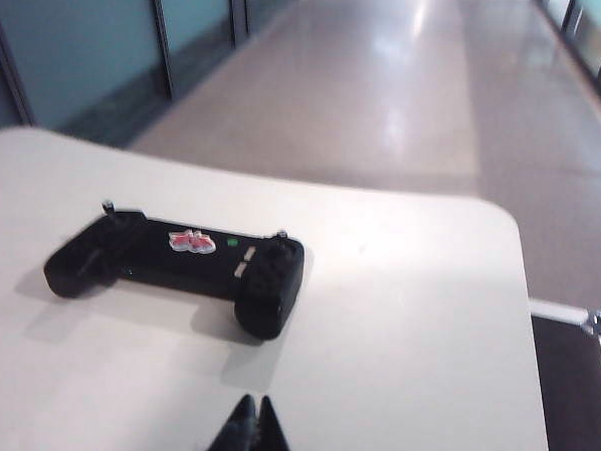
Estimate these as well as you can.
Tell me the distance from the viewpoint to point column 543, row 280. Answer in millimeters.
1433
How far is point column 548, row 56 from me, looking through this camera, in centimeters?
312.5
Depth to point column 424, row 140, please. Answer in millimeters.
2177
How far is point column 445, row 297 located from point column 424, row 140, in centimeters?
187.2
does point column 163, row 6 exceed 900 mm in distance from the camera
yes
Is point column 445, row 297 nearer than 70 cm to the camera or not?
yes
